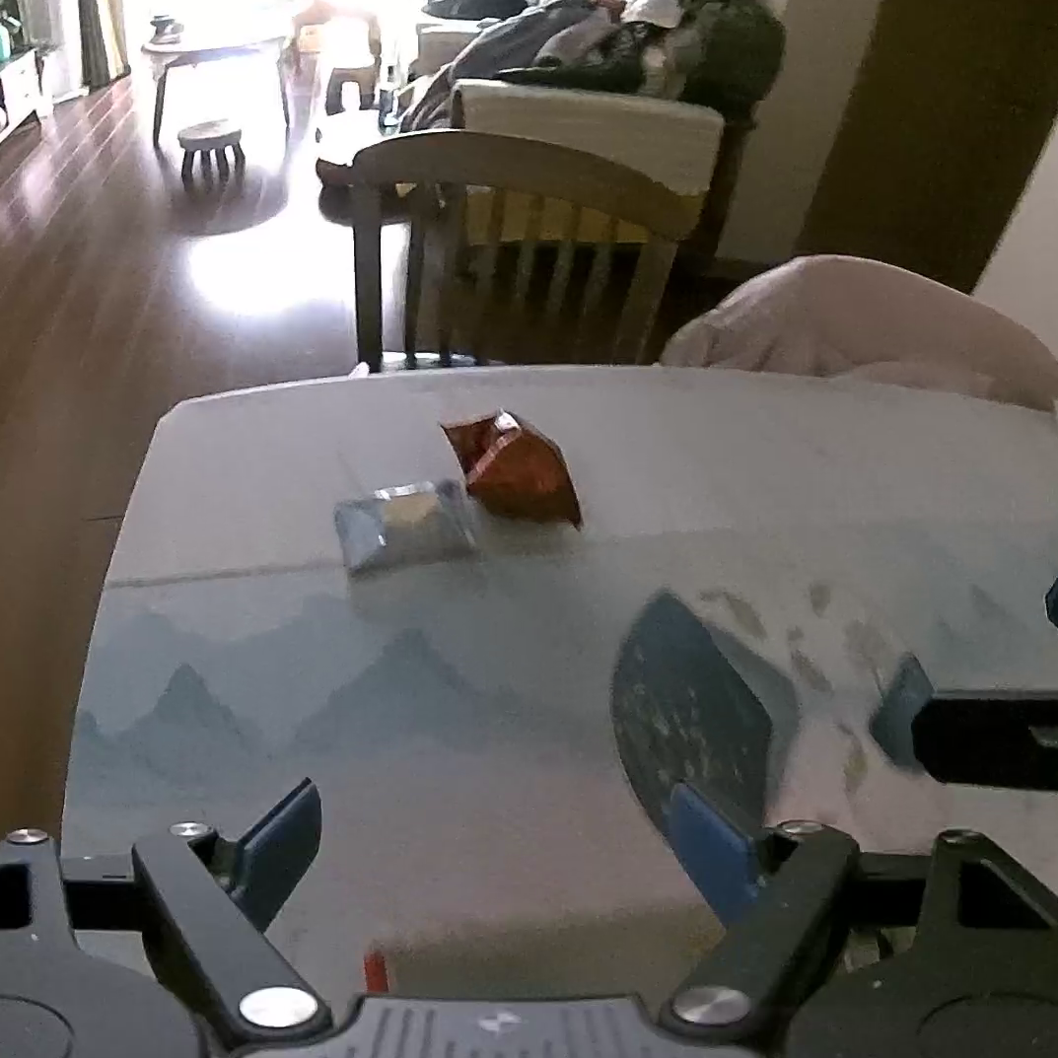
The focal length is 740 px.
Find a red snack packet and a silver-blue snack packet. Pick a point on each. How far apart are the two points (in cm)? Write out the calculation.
Red snack packet: at (518, 470), depth ≈ 44.5 cm
Silver-blue snack packet: at (404, 525), depth ≈ 45.6 cm
Gap in the image plane ≈ 7.7 cm
Depth gap = 45.6 - 44.5 = 1.1 cm
Distance = √(gap in the image plane² + depth gap²) = √(7.7² + 1.1²) = 7.8 cm
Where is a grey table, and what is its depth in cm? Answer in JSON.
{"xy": [466, 726], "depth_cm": 40.2}
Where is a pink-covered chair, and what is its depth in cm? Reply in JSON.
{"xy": [871, 321], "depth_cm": 76.5}
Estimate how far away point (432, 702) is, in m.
0.41
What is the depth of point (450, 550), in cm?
46.6
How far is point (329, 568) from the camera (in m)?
0.45
